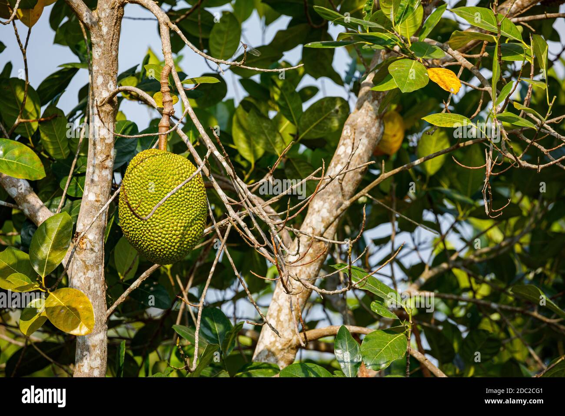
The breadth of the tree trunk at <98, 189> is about 0.2 ft.
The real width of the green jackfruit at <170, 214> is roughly 0.6 ft.
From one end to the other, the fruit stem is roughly 0.6 ft.
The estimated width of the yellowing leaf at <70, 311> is 0.3 ft.
